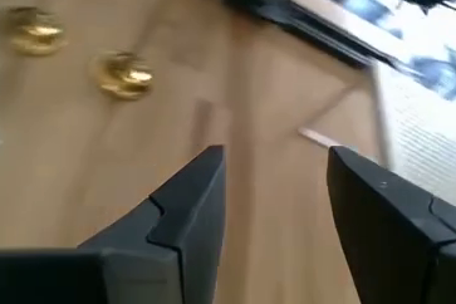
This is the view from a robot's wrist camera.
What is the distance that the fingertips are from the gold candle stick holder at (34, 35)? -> 40.1 cm
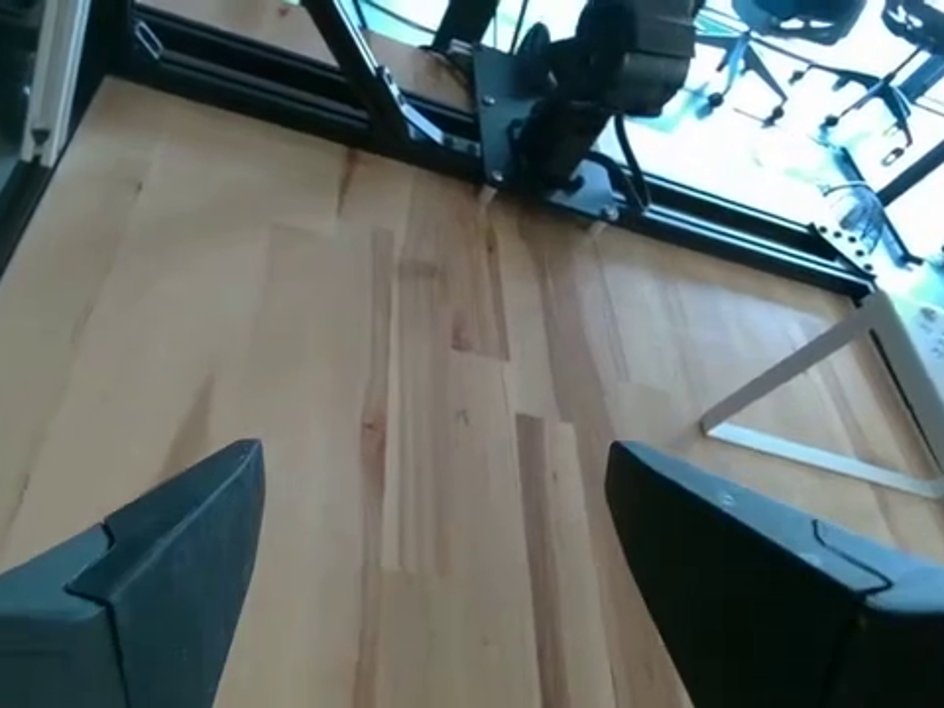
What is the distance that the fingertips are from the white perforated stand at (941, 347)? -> 36.8 cm
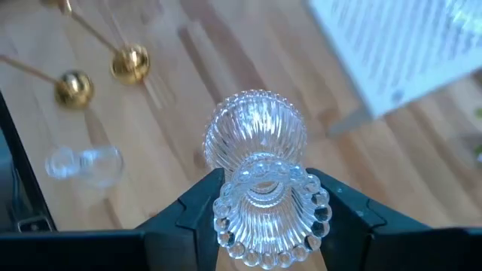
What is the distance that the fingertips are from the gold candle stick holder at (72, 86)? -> 43.7 cm
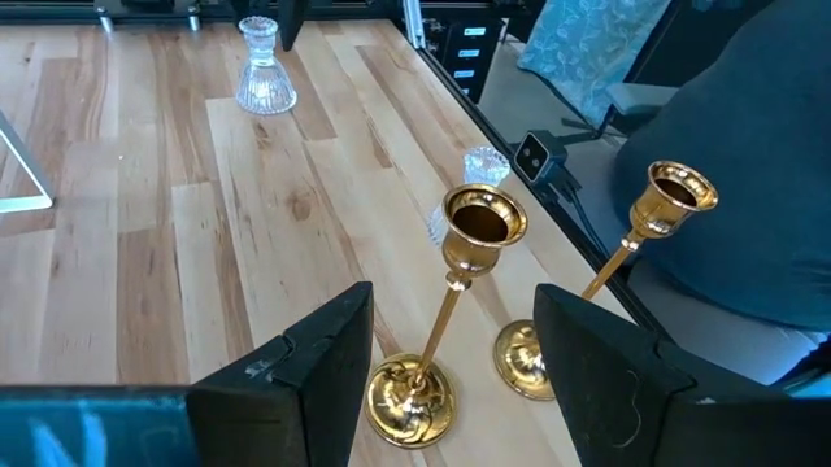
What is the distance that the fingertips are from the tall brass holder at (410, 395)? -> 20.5 cm
